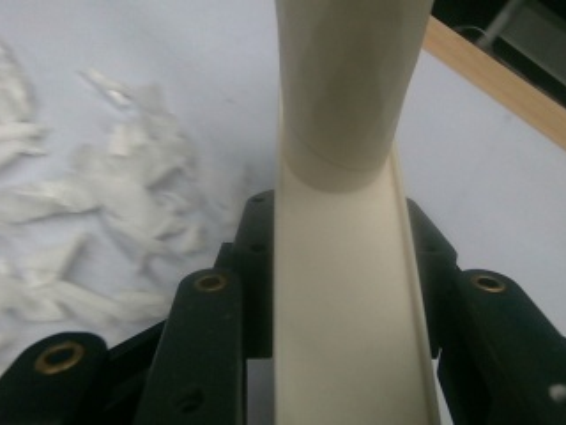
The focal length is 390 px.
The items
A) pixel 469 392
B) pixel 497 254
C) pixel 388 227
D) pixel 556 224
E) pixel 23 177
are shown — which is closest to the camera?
pixel 469 392

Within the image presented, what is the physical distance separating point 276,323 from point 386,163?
1.96 inches

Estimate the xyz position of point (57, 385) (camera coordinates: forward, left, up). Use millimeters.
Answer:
(55, 32, -24)

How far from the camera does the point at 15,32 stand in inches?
6.97

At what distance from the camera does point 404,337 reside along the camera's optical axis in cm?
7.0

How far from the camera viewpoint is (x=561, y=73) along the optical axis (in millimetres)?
1229

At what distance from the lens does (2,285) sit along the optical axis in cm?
12.2

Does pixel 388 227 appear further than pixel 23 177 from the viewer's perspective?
No

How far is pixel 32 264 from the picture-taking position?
0.418ft

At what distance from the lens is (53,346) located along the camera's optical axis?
0.204 feet

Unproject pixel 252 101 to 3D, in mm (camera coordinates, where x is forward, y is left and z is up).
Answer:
(194, 15, 56)

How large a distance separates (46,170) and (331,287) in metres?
0.124

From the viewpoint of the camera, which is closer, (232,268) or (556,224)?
(232,268)

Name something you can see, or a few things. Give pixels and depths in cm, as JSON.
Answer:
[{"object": "scraps", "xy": [38, 202], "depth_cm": 13.9}, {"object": "brush", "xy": [347, 266], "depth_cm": 8.0}]

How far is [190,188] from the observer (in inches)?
6.23

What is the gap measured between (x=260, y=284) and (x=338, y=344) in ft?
0.067

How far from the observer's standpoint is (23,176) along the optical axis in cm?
14.3

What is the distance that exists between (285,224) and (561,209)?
0.206 metres
